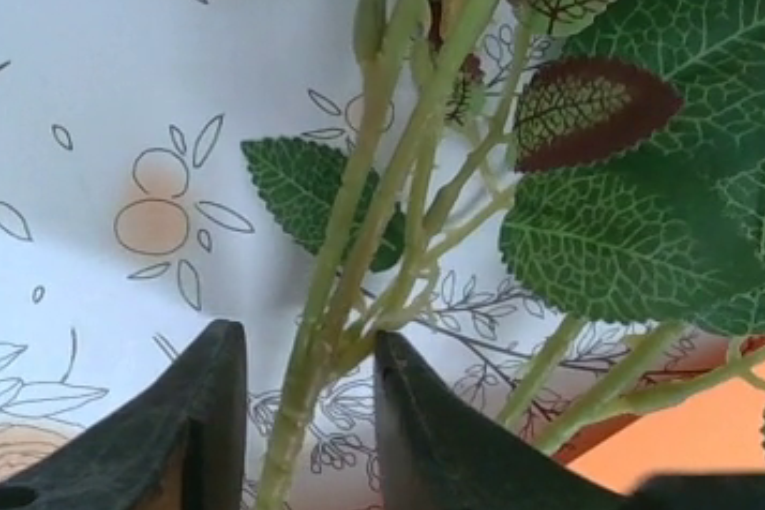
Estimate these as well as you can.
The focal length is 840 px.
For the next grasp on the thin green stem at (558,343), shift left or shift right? right
